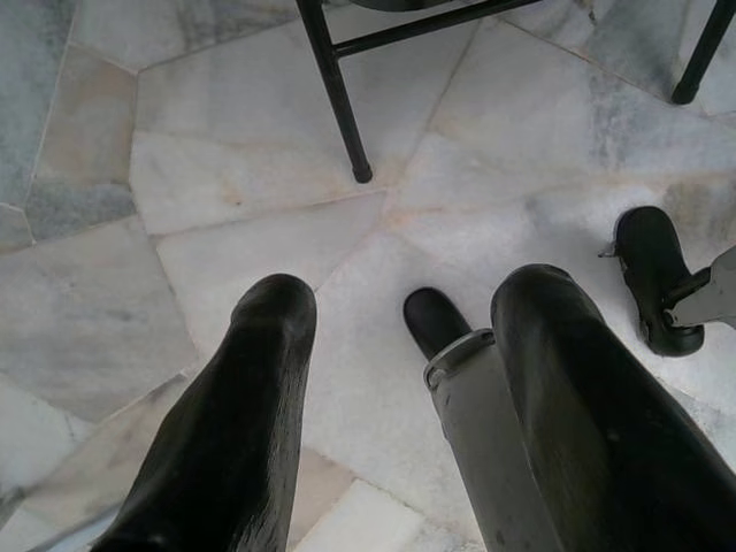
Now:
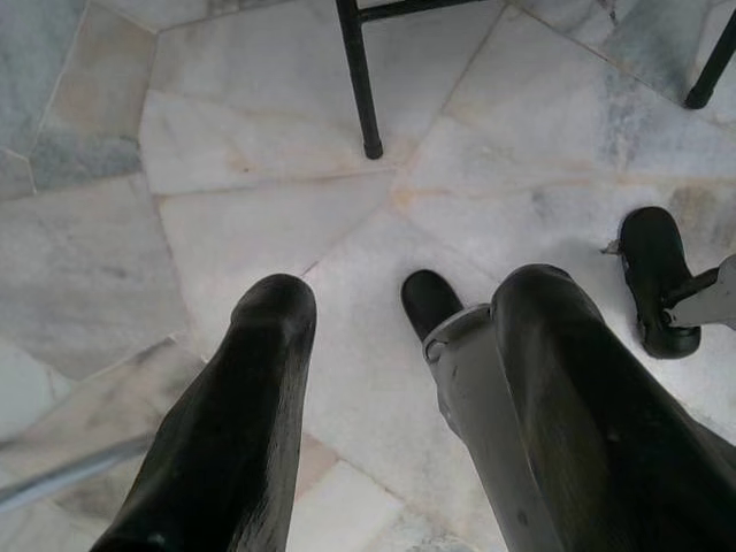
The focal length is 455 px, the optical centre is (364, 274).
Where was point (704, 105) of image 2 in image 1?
[691, 99]
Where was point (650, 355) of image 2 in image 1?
[655, 354]
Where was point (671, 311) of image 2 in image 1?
[671, 311]
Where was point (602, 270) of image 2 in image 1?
[600, 274]
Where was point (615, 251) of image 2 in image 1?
[612, 253]
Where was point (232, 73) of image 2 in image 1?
[216, 107]
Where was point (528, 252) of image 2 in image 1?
[525, 261]
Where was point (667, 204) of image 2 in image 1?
[661, 202]
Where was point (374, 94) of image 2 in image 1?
[358, 117]
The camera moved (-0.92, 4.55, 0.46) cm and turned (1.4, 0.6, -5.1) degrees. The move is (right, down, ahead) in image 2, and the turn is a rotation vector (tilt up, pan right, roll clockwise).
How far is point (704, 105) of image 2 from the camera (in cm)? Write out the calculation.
Same point in image 1: (691, 99)
Lens distortion: too large to triangulate
Estimated depth ≈ 56.3 cm
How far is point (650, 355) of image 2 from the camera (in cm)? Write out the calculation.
Same point in image 1: (655, 354)
Lens distortion: too large to triangulate
Estimated depth ≈ 56.8 cm
